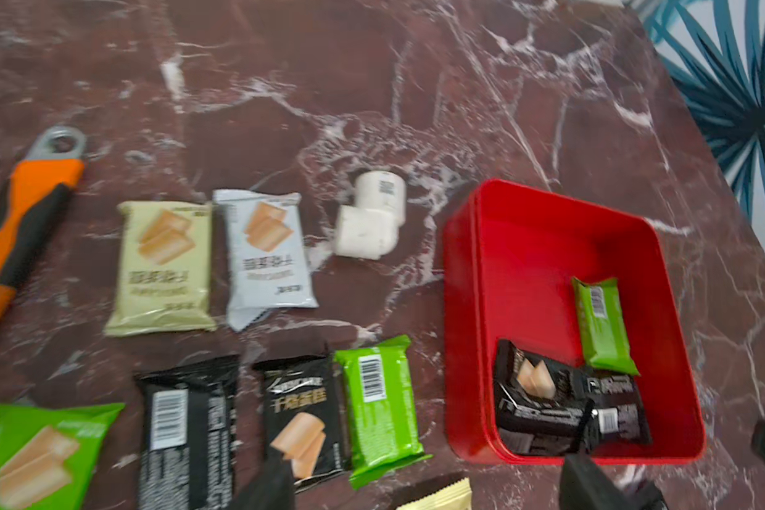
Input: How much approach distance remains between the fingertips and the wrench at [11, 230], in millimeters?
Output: Estimated 141 mm.
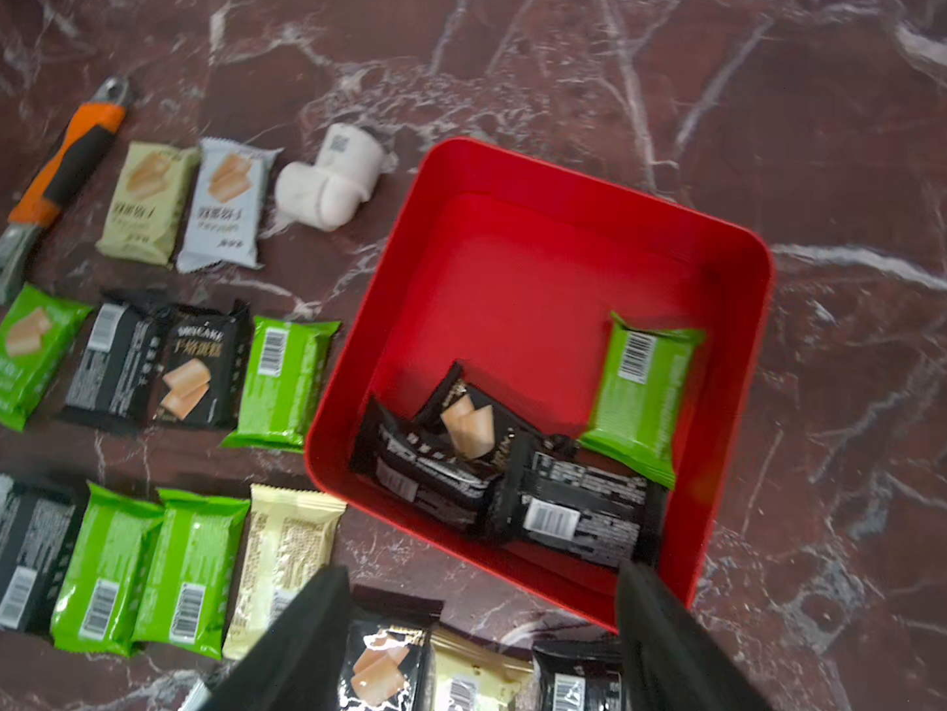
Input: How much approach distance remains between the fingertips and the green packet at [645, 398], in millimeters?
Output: Estimated 140 mm.
